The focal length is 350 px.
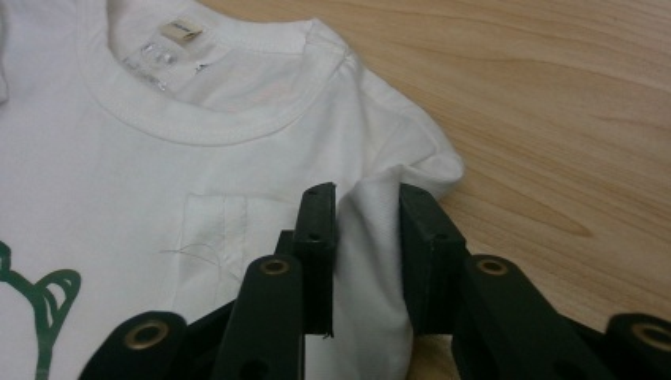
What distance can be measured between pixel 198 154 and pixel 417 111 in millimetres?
81

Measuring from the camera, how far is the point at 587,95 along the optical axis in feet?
0.423

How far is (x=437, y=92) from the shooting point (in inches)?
5.28

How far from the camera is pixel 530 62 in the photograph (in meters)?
0.137

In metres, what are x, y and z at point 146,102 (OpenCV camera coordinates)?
(-0.078, -0.036, 0.142)

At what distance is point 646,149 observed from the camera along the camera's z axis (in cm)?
11.8

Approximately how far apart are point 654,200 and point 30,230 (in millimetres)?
212

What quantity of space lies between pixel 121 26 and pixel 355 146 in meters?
0.138

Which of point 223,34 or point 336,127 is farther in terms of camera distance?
point 223,34

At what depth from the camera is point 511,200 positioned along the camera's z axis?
0.374 ft

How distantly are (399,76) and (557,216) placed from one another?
76mm

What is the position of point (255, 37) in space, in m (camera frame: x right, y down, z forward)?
(-0.036, -0.068, 0.154)

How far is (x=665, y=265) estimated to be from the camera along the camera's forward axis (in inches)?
4.03

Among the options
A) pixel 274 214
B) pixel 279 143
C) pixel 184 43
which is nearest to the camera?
pixel 274 214

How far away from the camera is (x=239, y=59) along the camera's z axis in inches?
5.85

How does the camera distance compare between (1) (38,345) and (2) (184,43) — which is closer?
(1) (38,345)

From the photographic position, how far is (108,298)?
109 mm
